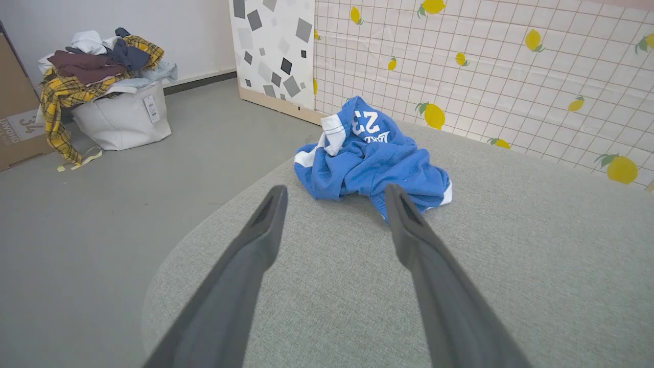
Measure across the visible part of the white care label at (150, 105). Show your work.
Actual size ~ 11.2 cm
Edge pixels: (147, 96), (156, 122)
Size in the image = sqrt((156 - 147)**2 + (122 - 96)**2) = 28 px
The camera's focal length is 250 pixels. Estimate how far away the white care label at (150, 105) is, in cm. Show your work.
Depth = focal length * actual size / size in the image = 250 * 11.2 / 28 = 100.0 cm
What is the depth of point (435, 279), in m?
0.066
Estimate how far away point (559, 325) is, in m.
0.192
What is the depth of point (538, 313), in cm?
20.0
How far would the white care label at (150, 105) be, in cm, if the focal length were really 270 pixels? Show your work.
Depth = focal length * actual size / size in the image = 270 * 11.2 / 28 = 108.0 cm
